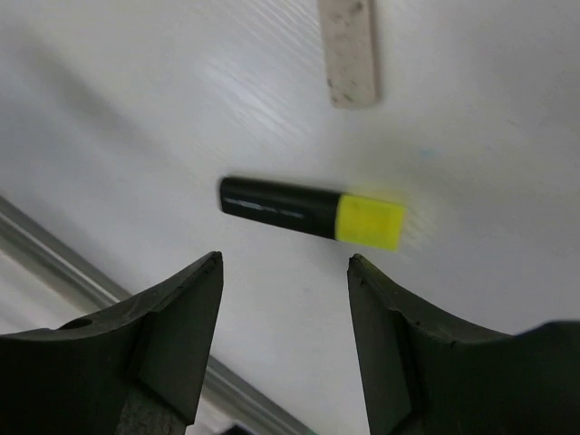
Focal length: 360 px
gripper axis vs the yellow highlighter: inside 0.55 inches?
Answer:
no
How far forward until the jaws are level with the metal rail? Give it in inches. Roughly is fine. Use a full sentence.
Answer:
Projected onto the approach axis, the distance from the fingertips to the metal rail comes to 4 inches.
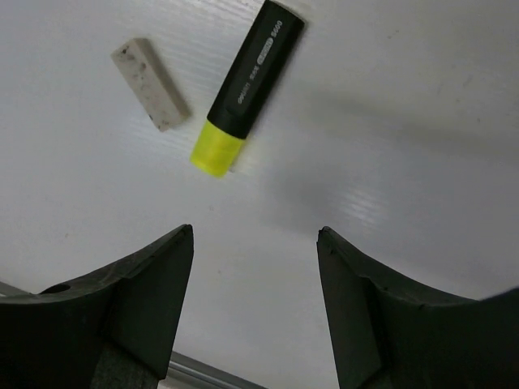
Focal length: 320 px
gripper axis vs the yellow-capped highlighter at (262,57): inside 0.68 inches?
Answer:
no
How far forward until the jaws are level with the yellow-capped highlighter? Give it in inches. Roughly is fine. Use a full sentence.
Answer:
Projected onto the approach axis, the distance from the fingertips to the yellow-capped highlighter comes to 3 inches.
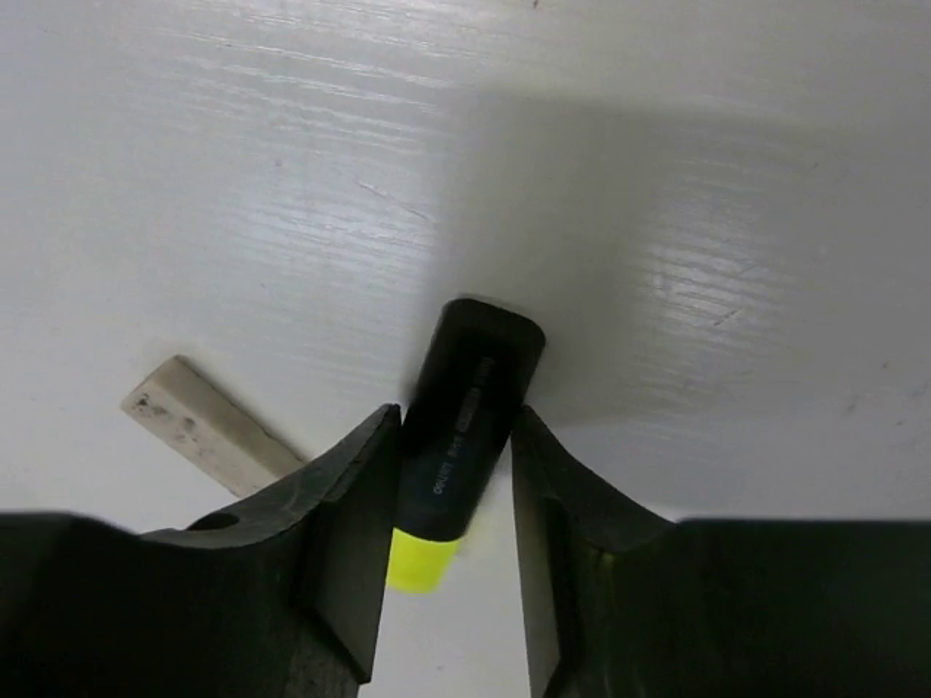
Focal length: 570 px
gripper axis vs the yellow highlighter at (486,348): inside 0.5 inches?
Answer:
no
